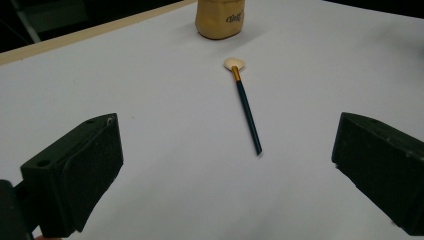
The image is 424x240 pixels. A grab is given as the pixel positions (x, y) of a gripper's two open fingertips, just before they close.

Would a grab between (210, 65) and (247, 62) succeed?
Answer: No

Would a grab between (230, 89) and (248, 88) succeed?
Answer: Yes

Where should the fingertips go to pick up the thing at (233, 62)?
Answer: [[225, 86], [252, 86]]

